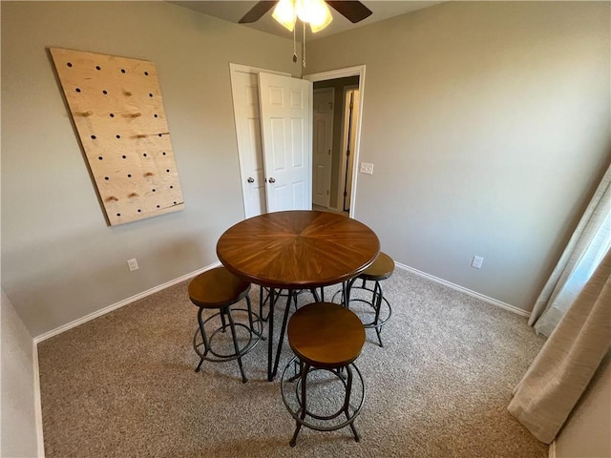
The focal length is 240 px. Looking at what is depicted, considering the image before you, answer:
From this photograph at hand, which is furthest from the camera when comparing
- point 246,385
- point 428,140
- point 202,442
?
point 428,140

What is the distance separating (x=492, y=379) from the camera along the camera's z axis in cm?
156

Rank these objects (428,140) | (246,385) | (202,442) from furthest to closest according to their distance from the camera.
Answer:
(428,140) → (246,385) → (202,442)

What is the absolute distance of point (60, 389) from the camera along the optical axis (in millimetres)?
1488

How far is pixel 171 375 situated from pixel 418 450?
152 cm

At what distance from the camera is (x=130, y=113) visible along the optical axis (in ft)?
6.20

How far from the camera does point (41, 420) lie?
1.33 m

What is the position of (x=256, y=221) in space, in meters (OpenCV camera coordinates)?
(-0.37, -0.05, 1.80)

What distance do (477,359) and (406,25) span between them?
2814mm

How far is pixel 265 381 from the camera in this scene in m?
1.55

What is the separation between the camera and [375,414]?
4.47 ft

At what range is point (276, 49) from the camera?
2.71 metres

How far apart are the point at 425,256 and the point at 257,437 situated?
7.24ft

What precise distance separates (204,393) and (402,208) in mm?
2399

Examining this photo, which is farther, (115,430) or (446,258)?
(446,258)

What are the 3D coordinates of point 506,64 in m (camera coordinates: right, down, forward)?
(1.50, -1.23, 1.77)

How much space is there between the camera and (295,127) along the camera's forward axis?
301 cm

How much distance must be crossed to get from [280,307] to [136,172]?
67.5 inches

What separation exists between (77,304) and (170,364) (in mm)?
1056

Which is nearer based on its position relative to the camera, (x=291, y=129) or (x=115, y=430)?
(x=115, y=430)

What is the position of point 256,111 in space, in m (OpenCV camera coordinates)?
(-0.57, -1.36, 2.74)

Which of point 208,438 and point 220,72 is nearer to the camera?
point 208,438

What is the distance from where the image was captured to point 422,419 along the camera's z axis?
4.39 feet
